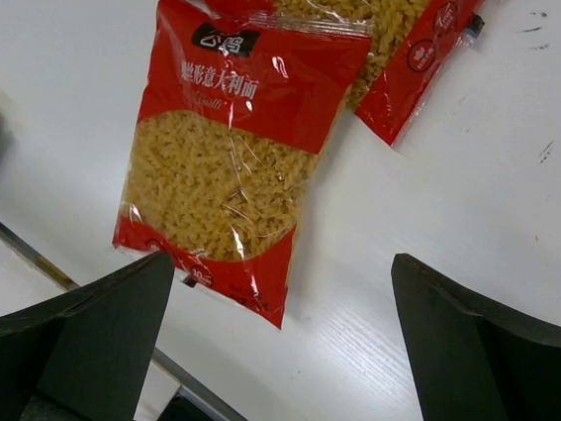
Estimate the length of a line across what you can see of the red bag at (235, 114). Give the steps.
Physical size ≈ 20.4 cm
Endpoints: (185, 271), (267, 15)
Size in the image = √((267 − 185)² + (271 − 15)²) = 269 px
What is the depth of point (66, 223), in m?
0.379
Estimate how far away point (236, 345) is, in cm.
35.5
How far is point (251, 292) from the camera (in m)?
0.291
